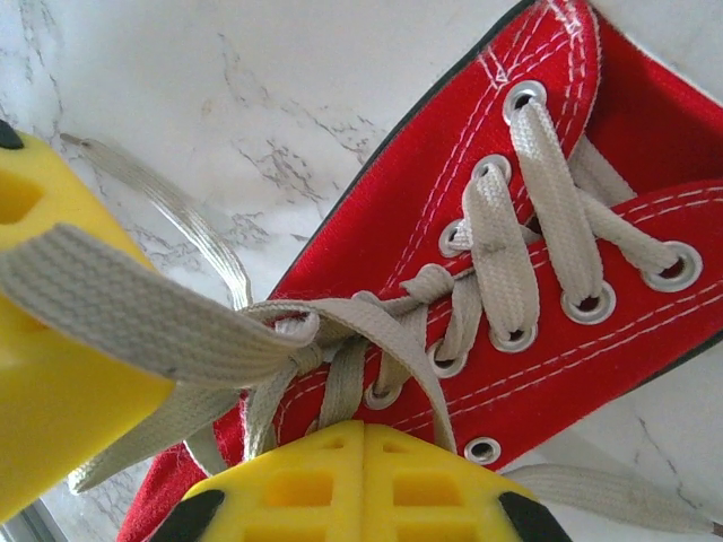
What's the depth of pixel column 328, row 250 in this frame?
12.1 cm
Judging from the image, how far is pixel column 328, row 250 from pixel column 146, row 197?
10.8 cm
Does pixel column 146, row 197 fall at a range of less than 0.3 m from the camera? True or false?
true
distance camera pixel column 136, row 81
18.6 cm
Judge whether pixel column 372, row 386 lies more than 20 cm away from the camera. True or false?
false
